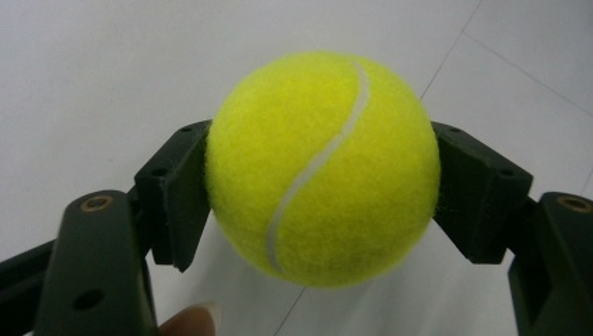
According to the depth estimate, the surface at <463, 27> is 16.4 cm from the camera.
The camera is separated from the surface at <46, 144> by 12.6 cm.
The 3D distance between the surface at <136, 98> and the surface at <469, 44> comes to 17.0 cm.
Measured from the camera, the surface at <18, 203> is 12.0 cm away.
